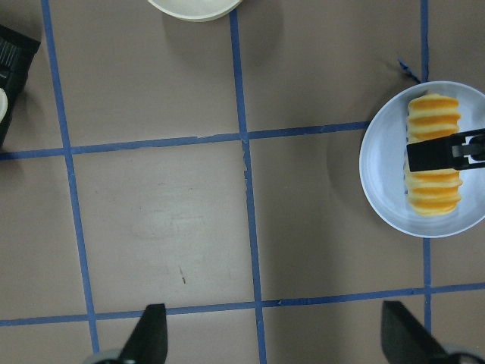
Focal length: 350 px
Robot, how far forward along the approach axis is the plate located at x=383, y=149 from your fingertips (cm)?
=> about 32.1 cm
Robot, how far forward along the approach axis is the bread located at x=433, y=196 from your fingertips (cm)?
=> about 28.3 cm
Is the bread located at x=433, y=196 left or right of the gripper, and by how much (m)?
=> right 0.222 m
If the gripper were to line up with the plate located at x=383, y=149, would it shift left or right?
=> right
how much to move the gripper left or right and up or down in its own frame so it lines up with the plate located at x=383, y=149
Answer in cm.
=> right 17.0 cm / up 6.7 cm
